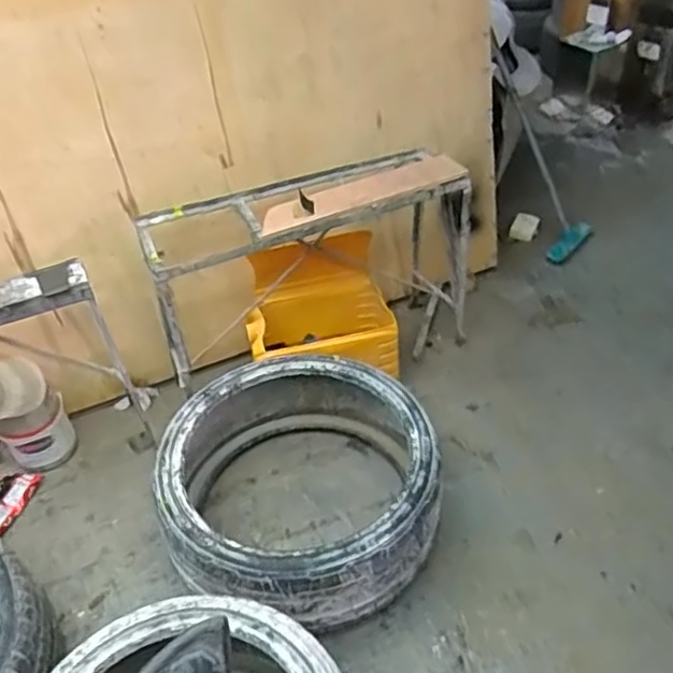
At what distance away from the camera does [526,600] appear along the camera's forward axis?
1460mm

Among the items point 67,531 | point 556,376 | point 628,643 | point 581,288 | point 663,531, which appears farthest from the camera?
point 581,288

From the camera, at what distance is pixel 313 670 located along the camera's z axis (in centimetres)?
114.8

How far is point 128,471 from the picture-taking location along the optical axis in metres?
1.773

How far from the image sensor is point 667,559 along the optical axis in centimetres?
146.7

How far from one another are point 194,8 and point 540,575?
1.512 metres

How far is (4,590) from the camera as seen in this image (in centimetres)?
128.7

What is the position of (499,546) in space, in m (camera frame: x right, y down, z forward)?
(0.374, 0.483, 1.563)

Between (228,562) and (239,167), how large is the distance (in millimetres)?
1016

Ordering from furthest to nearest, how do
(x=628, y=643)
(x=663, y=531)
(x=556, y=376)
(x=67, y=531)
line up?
(x=556, y=376)
(x=67, y=531)
(x=663, y=531)
(x=628, y=643)

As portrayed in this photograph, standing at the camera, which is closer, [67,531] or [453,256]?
[67,531]

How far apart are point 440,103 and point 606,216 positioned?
0.924m

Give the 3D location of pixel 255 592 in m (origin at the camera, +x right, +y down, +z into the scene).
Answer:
(-0.152, 0.480, 1.274)

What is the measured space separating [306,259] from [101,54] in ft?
2.242

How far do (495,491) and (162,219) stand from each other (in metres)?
1.044

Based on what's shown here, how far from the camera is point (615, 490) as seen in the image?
63.51 inches

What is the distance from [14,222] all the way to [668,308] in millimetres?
1822

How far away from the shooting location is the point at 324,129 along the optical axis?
179.9 cm

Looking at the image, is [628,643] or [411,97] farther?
[411,97]

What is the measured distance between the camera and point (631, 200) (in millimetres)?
2550

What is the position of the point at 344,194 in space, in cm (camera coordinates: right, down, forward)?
(2.0, -35.0, 167.1)

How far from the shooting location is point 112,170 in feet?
5.578
